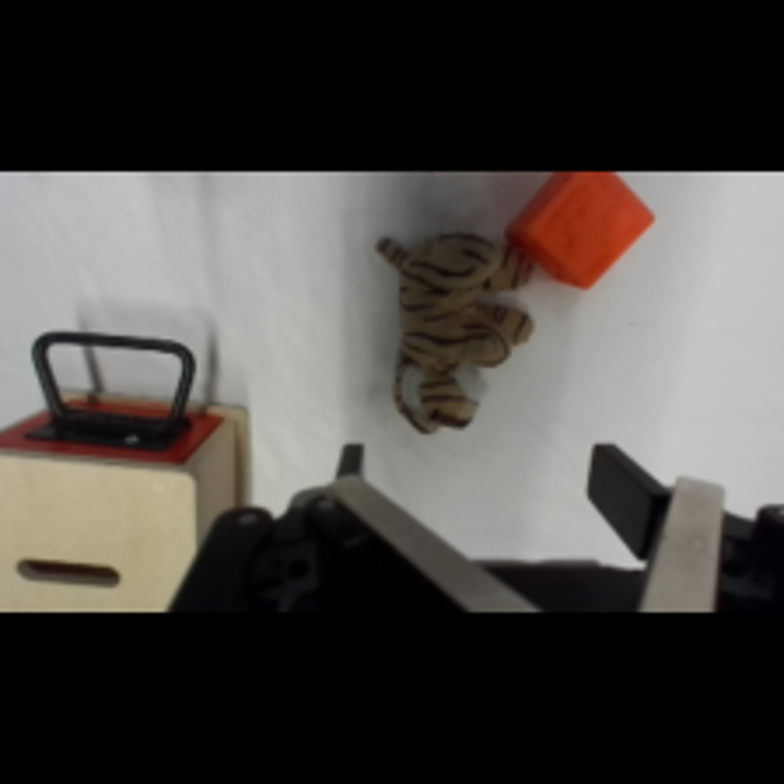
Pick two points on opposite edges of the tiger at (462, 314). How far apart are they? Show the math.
Physical size ≈ 11.2 cm
Opposite edges: (454, 235), (472, 413)
Size in pixels = √((472 − 454)² + (413 − 235)²) = 179 px
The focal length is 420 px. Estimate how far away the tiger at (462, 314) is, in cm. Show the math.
Distance from the camera = focal length × physical size ÷ size in pixels = 420 × 11.2 ÷ 179 = 26.3 cm
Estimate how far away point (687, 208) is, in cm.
29.0
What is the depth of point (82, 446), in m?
0.26
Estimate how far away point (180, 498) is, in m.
0.25
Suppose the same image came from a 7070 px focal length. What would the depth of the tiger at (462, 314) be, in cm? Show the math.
Distance from the camera = focal length × physical size ÷ size in pixels = 7070 × 11.2 ÷ 179 = 442.4 cm
